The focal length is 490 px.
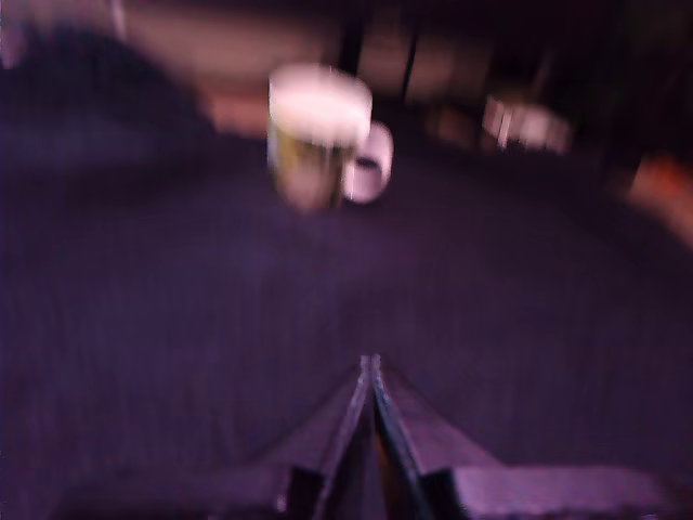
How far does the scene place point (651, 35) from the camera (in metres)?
0.60

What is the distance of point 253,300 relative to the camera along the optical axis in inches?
11.75

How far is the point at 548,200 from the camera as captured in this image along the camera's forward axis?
0.47 meters

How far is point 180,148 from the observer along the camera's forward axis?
38.8 cm

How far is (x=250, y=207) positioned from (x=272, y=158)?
5.9 cm

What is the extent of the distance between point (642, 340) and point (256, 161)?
331 millimetres

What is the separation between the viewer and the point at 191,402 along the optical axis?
238mm

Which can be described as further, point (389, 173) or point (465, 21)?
point (465, 21)

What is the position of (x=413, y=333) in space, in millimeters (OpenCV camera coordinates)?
(40, 43, 308)

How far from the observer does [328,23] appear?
24.56 inches

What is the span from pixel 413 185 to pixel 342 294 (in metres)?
0.17

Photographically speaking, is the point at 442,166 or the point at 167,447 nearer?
the point at 167,447

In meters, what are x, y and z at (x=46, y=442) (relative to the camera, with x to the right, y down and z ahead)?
(-0.129, 0.076, 0.208)

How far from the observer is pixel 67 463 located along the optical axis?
0.20 metres

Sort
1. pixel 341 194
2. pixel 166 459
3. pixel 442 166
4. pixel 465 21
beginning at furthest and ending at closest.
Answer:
pixel 465 21
pixel 442 166
pixel 341 194
pixel 166 459

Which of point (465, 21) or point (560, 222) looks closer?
point (560, 222)

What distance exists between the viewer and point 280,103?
364mm

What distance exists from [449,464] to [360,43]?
624 mm

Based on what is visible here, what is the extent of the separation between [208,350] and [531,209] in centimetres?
32.2

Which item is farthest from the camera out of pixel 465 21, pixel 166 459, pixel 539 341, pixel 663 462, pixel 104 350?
pixel 465 21

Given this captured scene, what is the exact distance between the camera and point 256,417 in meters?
0.24

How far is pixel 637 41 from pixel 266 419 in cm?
65.3

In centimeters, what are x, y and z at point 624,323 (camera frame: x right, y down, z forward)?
(20.1, 4.3, 36.0)
